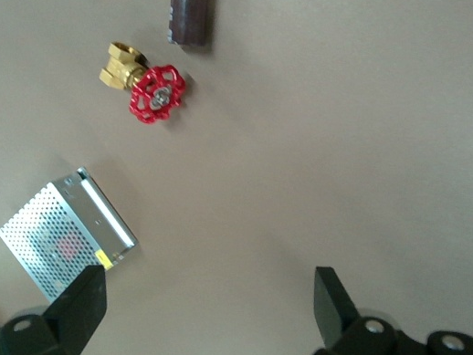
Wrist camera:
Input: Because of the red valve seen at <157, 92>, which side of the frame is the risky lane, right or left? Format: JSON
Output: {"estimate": "left"}
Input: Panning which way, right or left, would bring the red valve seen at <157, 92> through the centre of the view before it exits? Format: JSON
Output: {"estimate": "left"}
